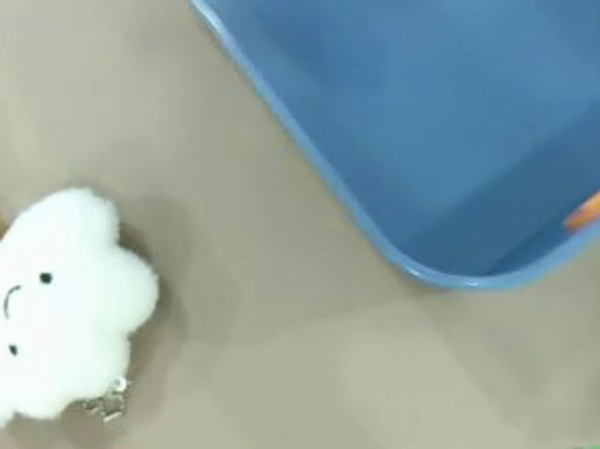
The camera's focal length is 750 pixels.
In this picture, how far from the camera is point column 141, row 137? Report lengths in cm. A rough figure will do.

Approx. 33 centimeters.

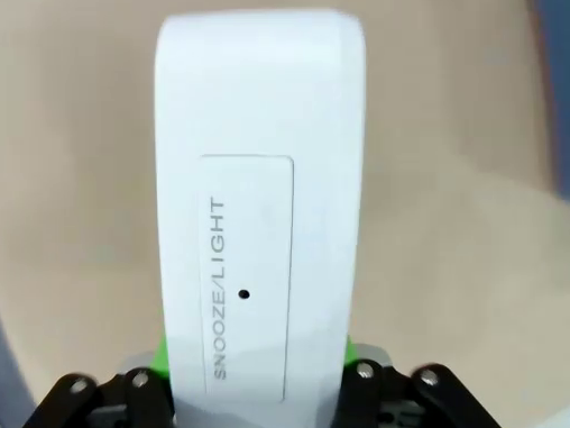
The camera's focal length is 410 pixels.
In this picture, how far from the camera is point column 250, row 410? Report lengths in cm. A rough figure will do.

Approx. 10 centimeters.

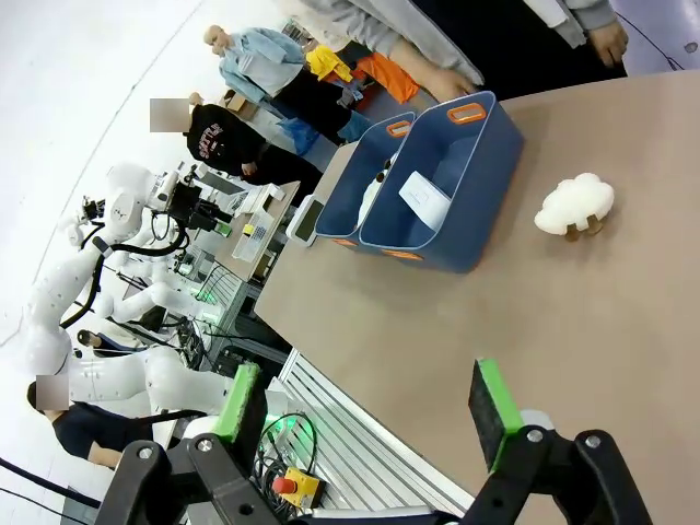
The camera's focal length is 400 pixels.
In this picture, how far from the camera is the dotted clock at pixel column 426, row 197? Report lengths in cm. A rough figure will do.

Approx. 56 centimeters.

